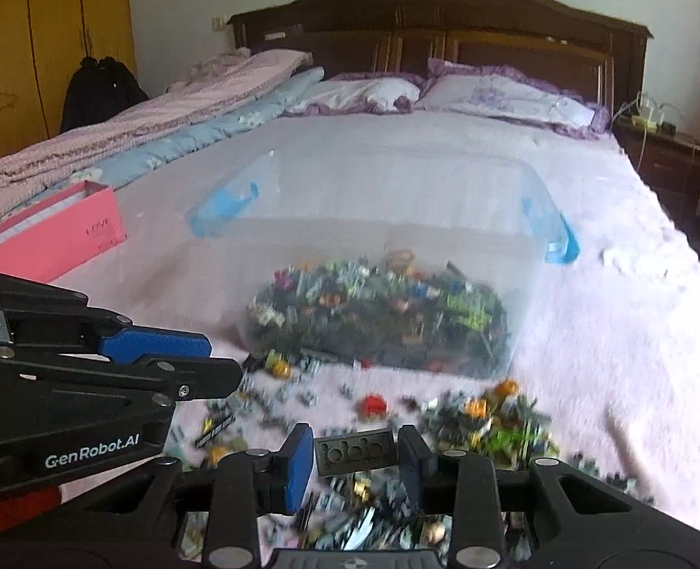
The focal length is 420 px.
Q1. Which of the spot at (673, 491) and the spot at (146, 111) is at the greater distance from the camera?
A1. The spot at (146, 111).

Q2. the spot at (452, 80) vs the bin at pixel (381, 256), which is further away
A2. The spot at (452, 80).

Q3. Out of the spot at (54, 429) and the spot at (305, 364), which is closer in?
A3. The spot at (54, 429).

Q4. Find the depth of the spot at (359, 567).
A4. 51mm.

